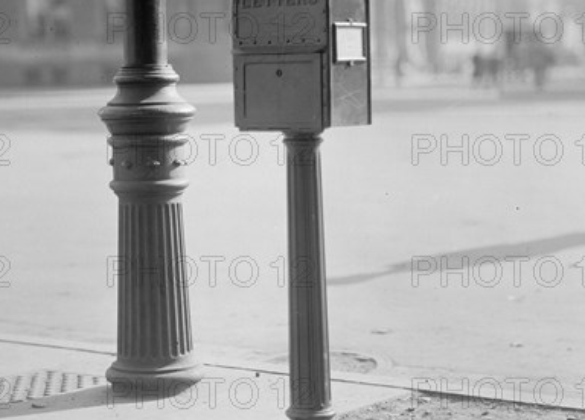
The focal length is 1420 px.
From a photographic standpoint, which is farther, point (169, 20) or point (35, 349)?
point (169, 20)

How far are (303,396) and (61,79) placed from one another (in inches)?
1989

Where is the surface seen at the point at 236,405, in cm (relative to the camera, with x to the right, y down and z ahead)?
(-25, 89, 644)

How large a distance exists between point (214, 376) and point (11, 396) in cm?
101

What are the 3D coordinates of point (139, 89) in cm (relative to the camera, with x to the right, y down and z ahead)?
(-71, -56, 660)

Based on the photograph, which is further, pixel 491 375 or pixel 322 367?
pixel 491 375

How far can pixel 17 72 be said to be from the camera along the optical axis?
55.6 metres

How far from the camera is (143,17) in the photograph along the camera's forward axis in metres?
6.62

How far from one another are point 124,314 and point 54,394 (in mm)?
513

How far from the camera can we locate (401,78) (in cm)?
5314

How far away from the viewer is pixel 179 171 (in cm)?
669

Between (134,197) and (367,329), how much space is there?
2.53 meters

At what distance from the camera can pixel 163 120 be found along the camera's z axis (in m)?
6.57

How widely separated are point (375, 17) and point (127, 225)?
58326mm

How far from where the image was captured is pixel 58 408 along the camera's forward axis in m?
6.44

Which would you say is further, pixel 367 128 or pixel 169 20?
pixel 169 20

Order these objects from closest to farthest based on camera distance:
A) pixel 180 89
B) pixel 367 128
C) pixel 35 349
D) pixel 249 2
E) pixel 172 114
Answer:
pixel 249 2
pixel 172 114
pixel 35 349
pixel 367 128
pixel 180 89

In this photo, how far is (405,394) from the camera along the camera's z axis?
259 inches

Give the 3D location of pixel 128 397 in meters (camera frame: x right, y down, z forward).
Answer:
(-0.77, 0.88, 6.63)

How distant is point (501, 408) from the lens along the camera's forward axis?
6.30 metres

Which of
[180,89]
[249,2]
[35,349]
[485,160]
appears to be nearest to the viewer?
[249,2]

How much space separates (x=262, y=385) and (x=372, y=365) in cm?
90

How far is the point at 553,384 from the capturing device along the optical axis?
7.06 meters
